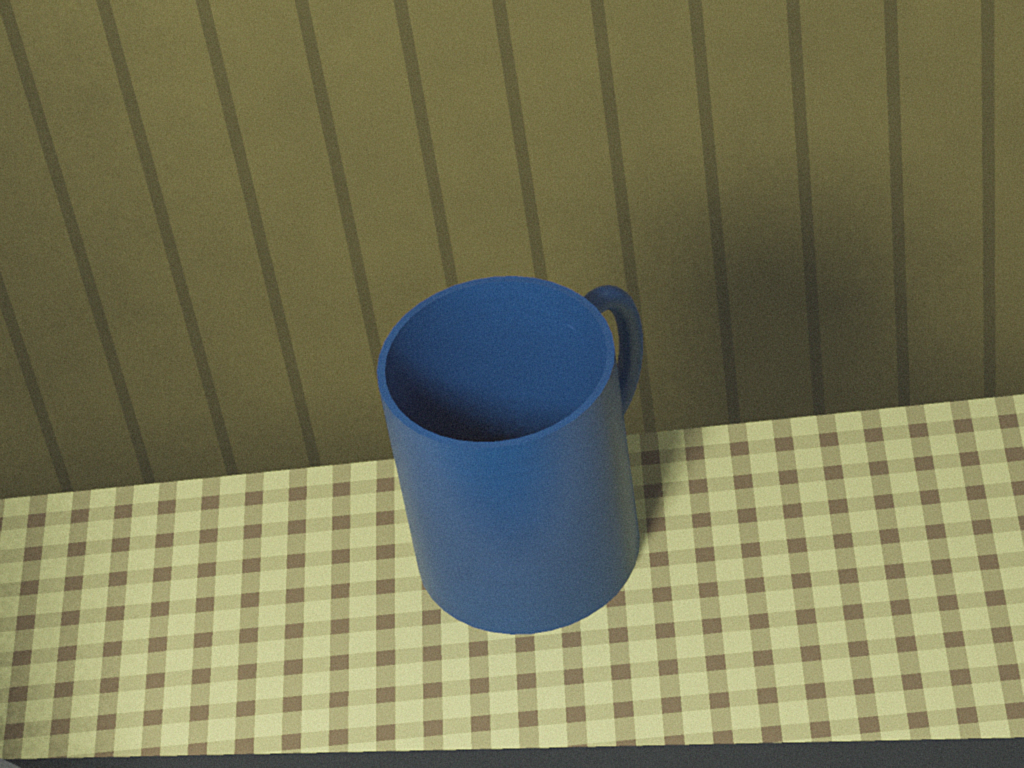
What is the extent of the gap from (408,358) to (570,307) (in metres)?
0.067

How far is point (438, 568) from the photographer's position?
3.907 ft

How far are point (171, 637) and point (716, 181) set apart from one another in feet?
1.638

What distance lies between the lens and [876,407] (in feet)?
5.673

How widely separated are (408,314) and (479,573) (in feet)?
0.343

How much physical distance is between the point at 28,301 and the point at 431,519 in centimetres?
54.3

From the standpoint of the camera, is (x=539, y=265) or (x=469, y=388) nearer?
(x=469, y=388)

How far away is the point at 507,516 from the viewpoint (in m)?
1.148

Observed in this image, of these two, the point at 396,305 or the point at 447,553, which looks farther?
the point at 396,305

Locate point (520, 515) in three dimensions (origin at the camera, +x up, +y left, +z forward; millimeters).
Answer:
(-50, -3, 1148)

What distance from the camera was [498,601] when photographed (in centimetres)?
118.6

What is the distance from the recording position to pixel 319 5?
1.507 meters

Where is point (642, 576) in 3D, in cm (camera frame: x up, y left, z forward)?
(-7.7, -5.2, 121.3)

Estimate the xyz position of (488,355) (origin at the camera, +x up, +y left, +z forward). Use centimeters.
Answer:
(1.1, 0.9, 121.0)

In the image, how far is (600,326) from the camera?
1158 mm

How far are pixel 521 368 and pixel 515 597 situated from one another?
9.6cm

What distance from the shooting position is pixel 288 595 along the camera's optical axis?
1228 mm

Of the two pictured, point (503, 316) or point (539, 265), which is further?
point (539, 265)

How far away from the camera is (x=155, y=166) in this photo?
5.186 ft

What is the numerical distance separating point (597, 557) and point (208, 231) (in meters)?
0.497

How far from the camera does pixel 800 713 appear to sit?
115.6 centimetres
